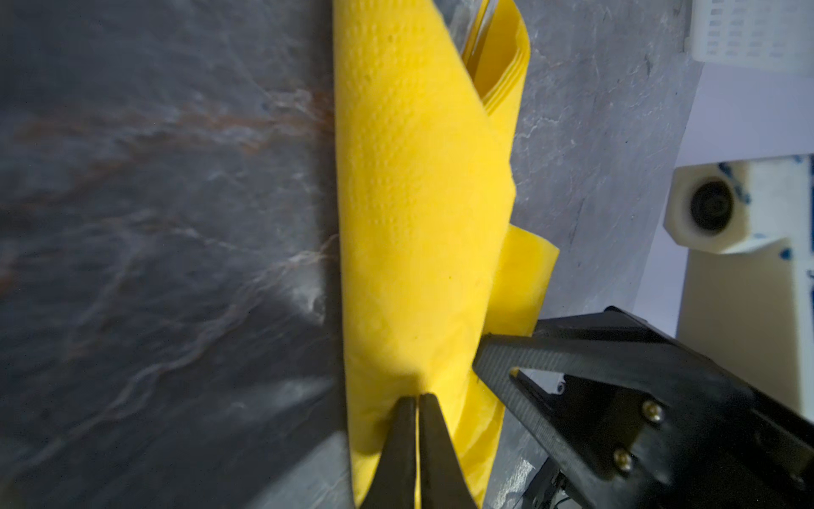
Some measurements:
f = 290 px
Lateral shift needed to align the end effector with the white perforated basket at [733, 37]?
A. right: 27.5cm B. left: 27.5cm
A
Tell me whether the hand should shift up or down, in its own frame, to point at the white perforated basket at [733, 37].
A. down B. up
B
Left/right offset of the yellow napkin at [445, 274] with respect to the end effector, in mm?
right: 11mm
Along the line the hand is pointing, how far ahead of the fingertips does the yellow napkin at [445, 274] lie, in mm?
10mm
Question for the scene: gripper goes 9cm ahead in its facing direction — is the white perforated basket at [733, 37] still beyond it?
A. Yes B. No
A
